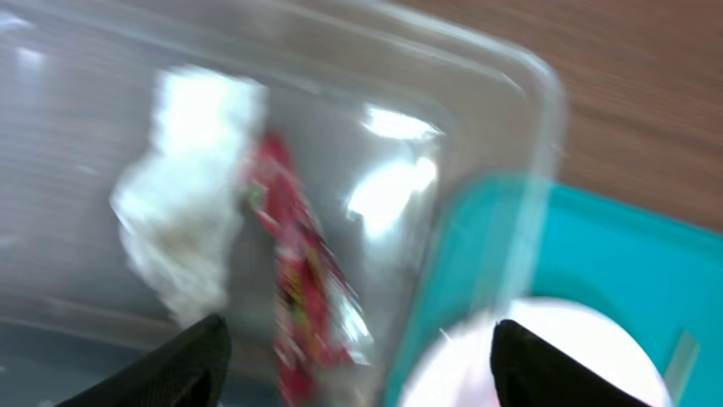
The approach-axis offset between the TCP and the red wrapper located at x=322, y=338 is 7.7 centimeters.
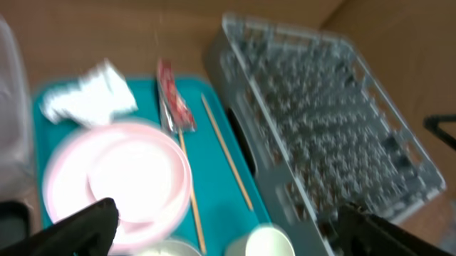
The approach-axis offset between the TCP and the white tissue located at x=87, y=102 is 25.3 centimeters.
